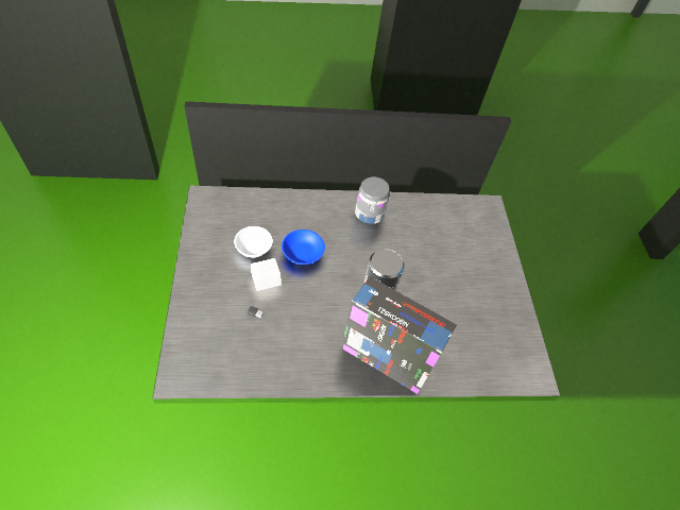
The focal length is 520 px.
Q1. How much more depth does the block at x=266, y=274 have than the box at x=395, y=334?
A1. About 20.1 centimetres.

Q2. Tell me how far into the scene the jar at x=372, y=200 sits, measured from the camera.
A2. About 119.9 centimetres.

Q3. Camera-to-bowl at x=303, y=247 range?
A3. About 120.7 centimetres.

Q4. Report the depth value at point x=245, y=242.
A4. About 119.9 centimetres.

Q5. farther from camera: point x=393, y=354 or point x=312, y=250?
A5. Point x=312, y=250.

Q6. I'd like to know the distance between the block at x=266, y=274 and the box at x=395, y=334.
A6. About 34.1 centimetres.

